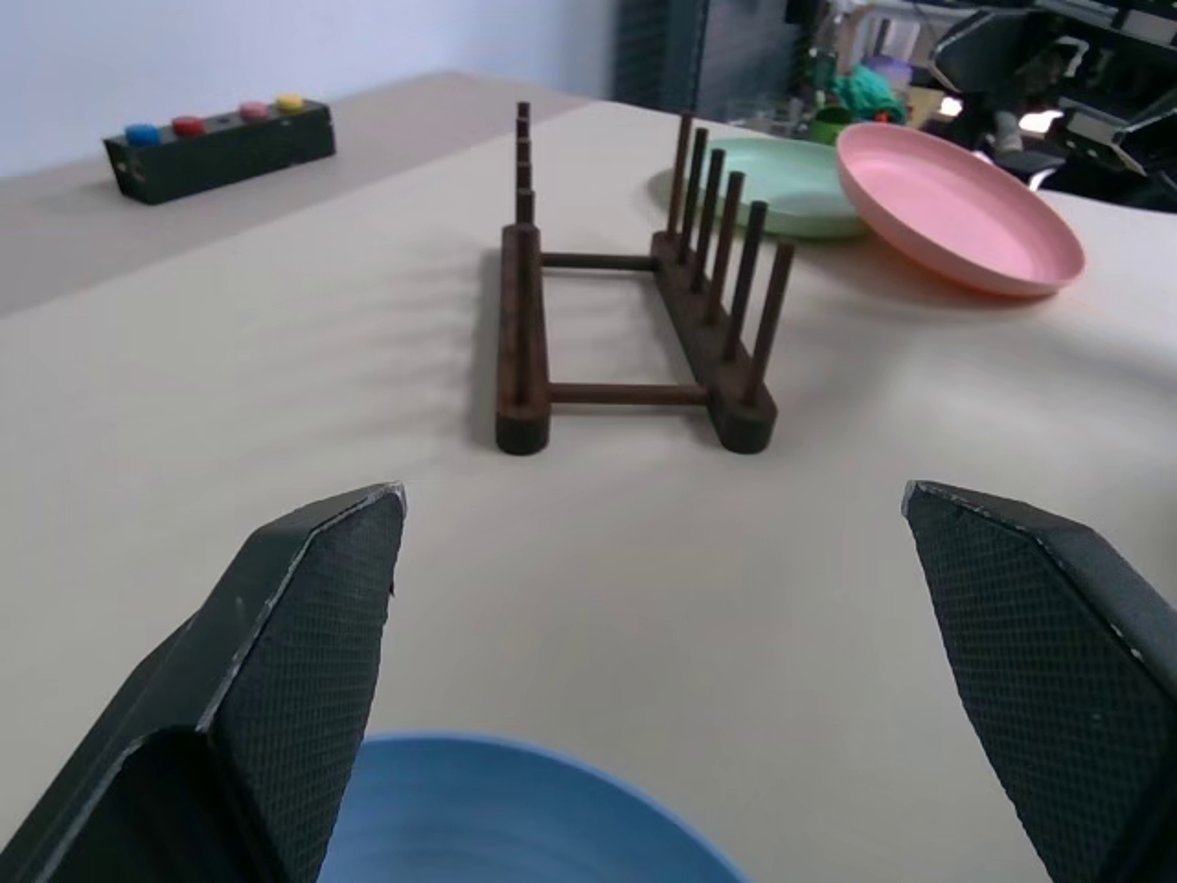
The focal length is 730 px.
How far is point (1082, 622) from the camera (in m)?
0.067
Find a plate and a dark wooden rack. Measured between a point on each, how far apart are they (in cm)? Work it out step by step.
Plate: pixel (946, 206), depth ≈ 55.2 cm
Dark wooden rack: pixel (729, 372), depth ≈ 34.4 cm
Gap in the image plane ≈ 25.6 cm
Depth gap = 55.2 - 34.4 = 20.8 cm
Distance = √(gap in the image plane² + depth gap²) = √(25.6² + 20.8²) = 33.0 cm
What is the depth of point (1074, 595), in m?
0.068
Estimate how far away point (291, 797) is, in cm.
6.6
